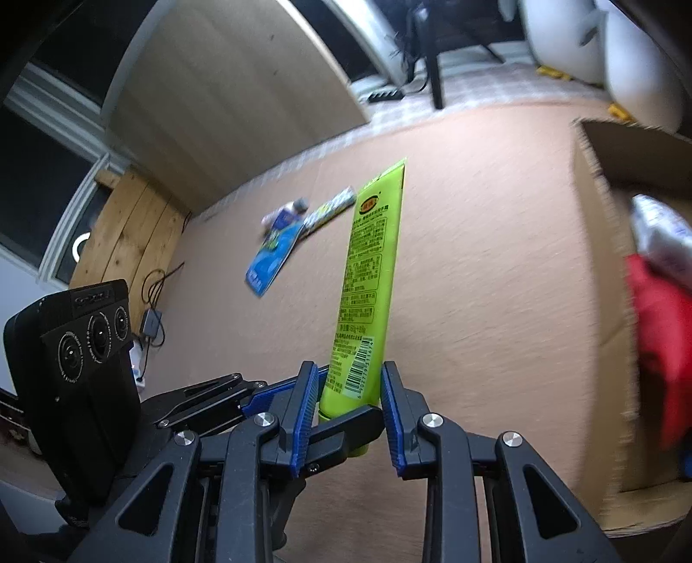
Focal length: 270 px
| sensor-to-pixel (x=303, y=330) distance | 27 cm |
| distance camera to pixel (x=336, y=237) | 29 cm |
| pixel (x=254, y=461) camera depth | 6 cm |
